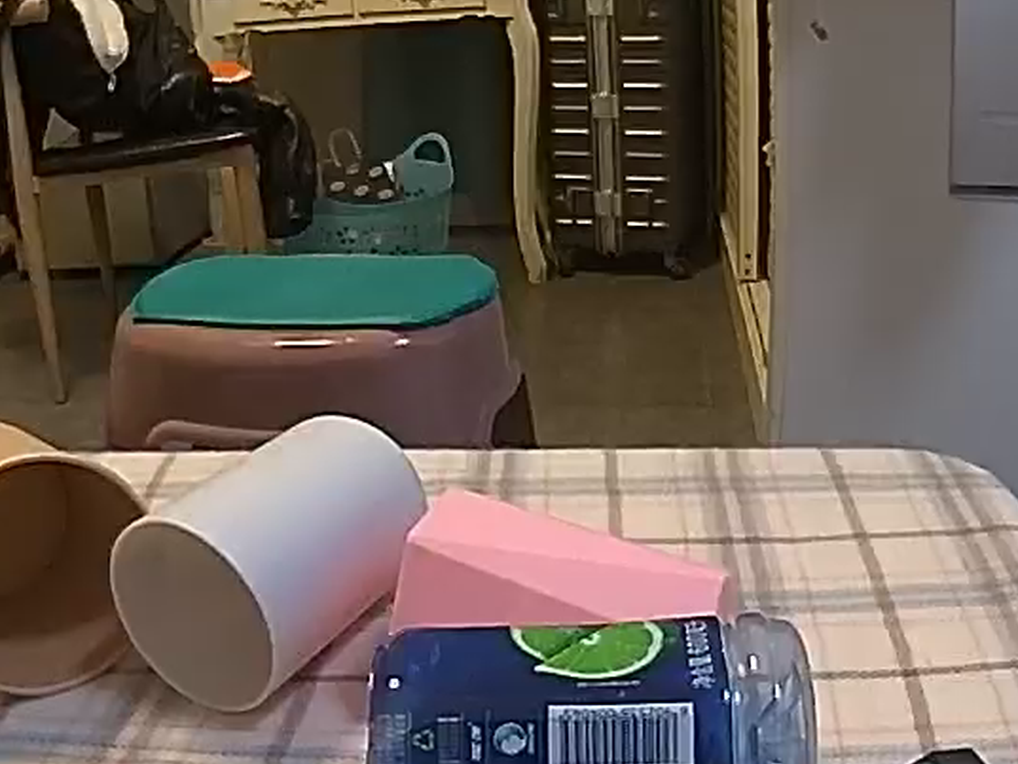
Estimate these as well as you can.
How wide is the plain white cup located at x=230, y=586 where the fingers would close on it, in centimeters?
6.5 cm wide.
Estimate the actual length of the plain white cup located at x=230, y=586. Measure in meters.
Probably 0.115 m.
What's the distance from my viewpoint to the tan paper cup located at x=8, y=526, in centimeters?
I'd say 40.7 cm.
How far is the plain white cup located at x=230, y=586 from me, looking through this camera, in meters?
Its depth is about 0.351 m.
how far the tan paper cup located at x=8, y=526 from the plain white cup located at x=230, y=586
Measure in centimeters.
Around 10.7 cm, point to point.
